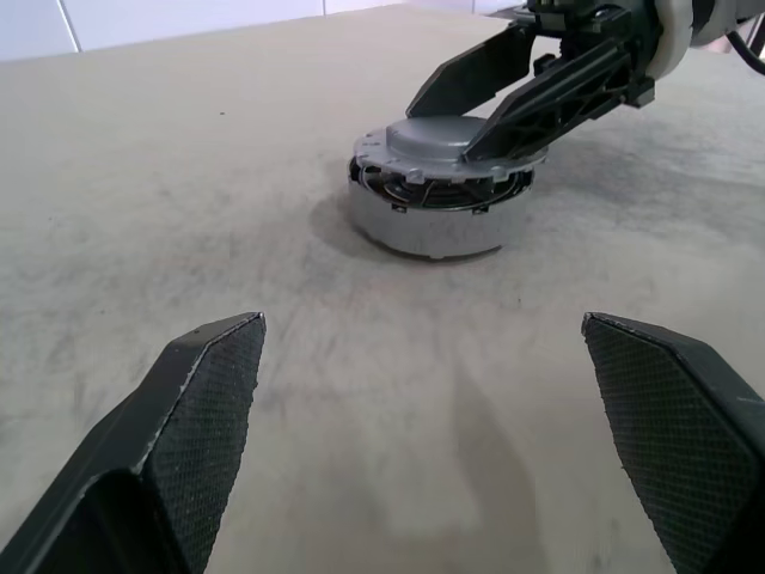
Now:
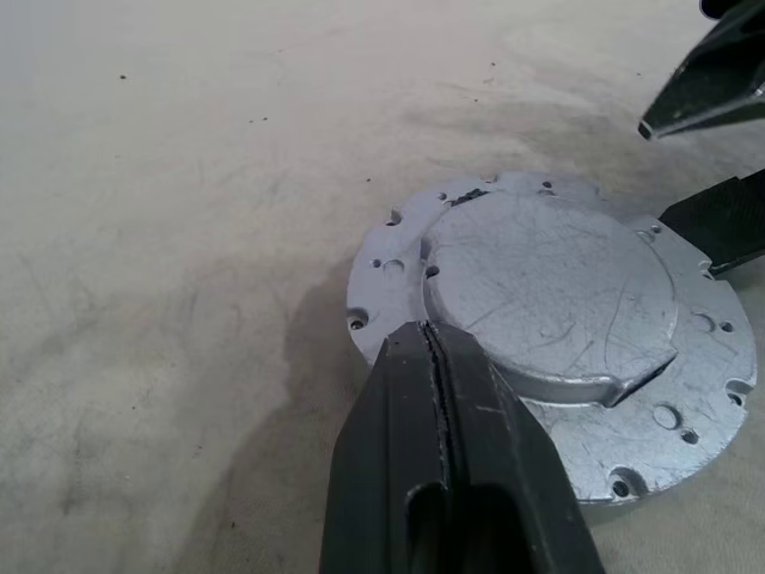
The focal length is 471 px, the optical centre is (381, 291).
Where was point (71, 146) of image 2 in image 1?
[213, 146]
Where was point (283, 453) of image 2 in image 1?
[348, 237]
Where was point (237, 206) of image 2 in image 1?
[311, 164]
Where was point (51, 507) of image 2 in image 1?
[243, 253]
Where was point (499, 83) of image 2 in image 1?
hidden
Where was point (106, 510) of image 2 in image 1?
[268, 253]
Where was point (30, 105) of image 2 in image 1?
[185, 131]
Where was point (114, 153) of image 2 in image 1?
[238, 147]
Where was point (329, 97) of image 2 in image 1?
[358, 123]
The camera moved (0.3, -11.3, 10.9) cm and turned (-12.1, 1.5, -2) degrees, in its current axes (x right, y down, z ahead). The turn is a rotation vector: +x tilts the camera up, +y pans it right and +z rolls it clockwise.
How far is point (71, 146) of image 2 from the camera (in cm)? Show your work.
In image 1: (213, 146)
Lens distortion: small
Without the rotation = (213, 146) rotated by (12.1, -1.5, 2) degrees = (189, 18)
Disparity in y = 18 − 146 = -128 px
Pixels from centre = 18 − 291 = -273 px
Depth = (focal length × move down − pixels from centre × move ahead) ÷ disparity = (471 × (-11.3) − (-273) × 10.9) ÷ (-128) = (-5322.3 − (-2975.7)) ÷ (-128) = -2346.6 ÷ (-128) = 18.3 cm
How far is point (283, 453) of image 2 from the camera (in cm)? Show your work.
In image 1: (348, 237)
Lens distortion: small
Without the rotation = (348, 237) rotated by (12.1, -1.5, 2) degrees = (337, 130)
Disparity in y = 130 − 453 = -323 px
Pixels from centre = 130 − 291 = -161 px
Depth = (focal length × move down − pixels from centre × move ahead) ÷ disparity = (471 × (-11.3) − (-161) × 10.9) ÷ (-323) = (-5322.3 − (-1754.9)) ÷ (-323) = -3567.4 ÷ (-323) = 11.0 cm
